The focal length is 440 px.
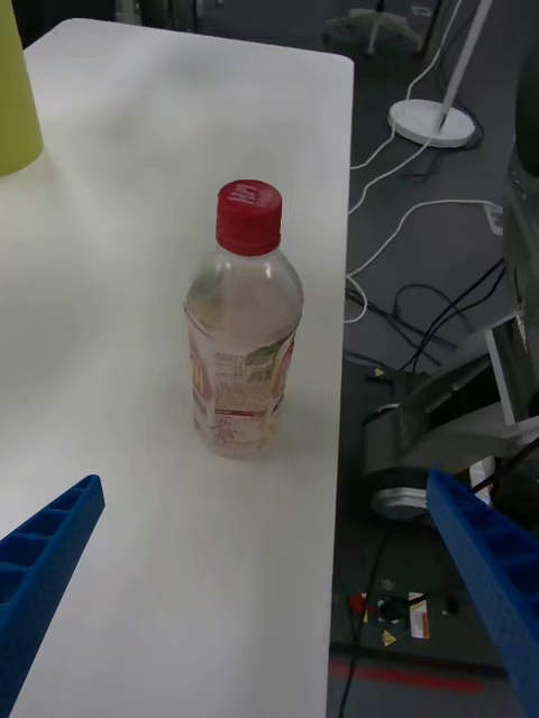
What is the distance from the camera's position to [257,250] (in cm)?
20.8

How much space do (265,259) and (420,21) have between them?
13.910 ft

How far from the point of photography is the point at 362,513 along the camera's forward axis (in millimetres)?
843

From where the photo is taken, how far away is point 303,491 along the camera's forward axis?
1.115ft

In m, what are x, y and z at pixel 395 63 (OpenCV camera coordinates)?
(0.854, -1.982, 2.907)

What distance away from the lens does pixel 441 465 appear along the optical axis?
28.37 inches

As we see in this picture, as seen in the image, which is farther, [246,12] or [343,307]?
[246,12]

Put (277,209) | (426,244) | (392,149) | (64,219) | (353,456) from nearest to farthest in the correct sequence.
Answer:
(277,209), (64,219), (353,456), (426,244), (392,149)

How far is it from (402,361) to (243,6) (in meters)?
3.52

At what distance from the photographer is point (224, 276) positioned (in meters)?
0.22

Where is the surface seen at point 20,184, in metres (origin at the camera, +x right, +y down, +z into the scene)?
(-0.310, -0.222, 0.549)

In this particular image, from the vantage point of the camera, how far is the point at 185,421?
36.8 centimetres

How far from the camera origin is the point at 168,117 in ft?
2.25

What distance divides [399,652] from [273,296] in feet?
2.61

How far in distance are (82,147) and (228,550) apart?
1.895 feet

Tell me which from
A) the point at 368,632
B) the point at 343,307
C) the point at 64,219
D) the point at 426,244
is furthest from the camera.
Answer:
the point at 426,244

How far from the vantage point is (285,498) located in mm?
335

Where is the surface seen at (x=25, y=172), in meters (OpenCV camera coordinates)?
(-0.314, -0.245, 0.567)

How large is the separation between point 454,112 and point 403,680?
2.59 m

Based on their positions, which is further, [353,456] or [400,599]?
[353,456]

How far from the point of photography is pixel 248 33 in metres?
3.04

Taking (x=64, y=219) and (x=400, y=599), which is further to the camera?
(x=400, y=599)

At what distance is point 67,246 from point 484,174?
2.19 metres
